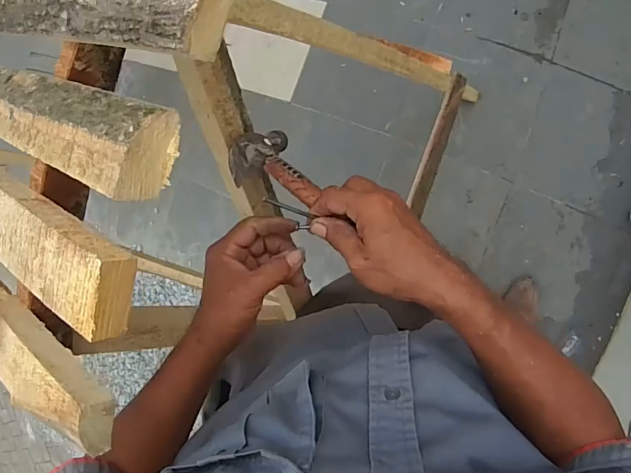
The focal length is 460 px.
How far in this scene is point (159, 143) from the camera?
241 millimetres

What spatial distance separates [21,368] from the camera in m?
0.285

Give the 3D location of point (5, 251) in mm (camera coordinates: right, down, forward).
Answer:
(-233, 11, 288)

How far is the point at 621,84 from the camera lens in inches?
42.88

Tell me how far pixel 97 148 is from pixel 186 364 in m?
0.248

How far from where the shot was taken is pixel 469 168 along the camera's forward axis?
1328 millimetres

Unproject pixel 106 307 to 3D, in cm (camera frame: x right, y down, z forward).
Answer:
(-12.6, 4.2, 25.4)

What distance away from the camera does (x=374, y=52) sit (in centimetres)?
70.8

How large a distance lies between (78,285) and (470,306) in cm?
28.6

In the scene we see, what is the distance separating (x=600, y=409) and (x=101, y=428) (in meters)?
0.404

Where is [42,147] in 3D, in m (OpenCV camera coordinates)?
(-0.179, -0.058, 0.260)

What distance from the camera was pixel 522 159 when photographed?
4.125ft

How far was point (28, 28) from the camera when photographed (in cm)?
28.9

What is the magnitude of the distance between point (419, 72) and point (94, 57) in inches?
27.62

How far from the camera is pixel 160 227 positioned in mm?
1803

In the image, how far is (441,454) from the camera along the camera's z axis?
278mm

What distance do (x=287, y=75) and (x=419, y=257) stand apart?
1.294 meters
